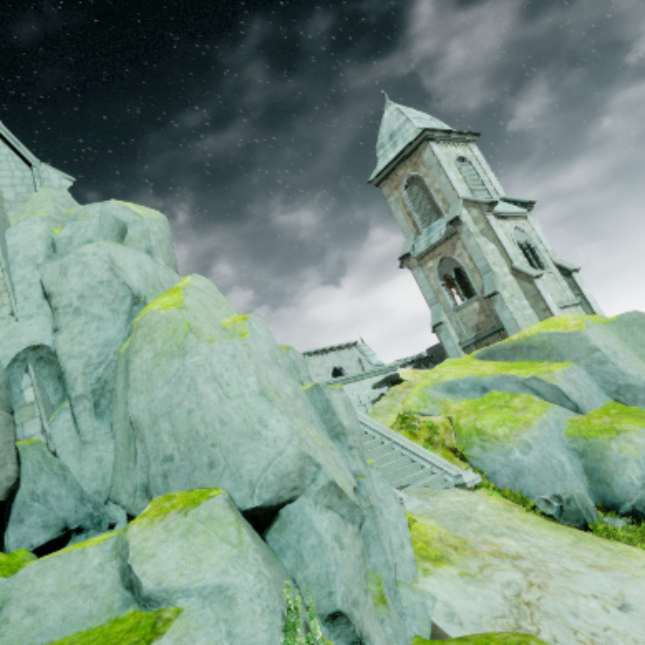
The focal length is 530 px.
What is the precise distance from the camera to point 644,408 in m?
21.7

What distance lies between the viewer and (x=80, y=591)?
7.21 m

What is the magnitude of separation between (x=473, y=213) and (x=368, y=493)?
2502 centimetres

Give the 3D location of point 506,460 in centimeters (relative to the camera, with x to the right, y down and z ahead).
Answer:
(579, 431, 1892)

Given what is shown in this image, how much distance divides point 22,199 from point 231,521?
48.9 feet

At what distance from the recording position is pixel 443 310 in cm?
3391

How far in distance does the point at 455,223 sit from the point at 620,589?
2258 centimetres

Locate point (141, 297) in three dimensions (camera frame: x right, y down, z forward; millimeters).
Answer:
(-4285, -598, 12090)

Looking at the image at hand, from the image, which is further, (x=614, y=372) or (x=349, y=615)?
(x=614, y=372)

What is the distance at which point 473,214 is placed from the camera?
106 ft

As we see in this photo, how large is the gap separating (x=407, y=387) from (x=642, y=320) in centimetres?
945

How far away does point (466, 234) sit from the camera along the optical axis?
31.9m

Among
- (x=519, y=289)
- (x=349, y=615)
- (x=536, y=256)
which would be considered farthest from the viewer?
(x=536, y=256)

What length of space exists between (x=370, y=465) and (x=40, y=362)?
7839 millimetres

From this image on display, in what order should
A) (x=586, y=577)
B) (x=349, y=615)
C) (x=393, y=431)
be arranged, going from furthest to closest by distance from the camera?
(x=393, y=431), (x=586, y=577), (x=349, y=615)

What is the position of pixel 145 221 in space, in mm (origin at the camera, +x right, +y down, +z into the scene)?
(-4830, -2755, 13691)

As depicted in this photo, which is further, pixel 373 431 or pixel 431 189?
pixel 431 189

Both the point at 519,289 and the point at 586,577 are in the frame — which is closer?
the point at 586,577

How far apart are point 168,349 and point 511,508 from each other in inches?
450

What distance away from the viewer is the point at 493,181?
117 ft

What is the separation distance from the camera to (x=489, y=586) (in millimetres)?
12208

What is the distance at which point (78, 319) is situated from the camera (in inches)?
450

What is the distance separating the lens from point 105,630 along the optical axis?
6.70m
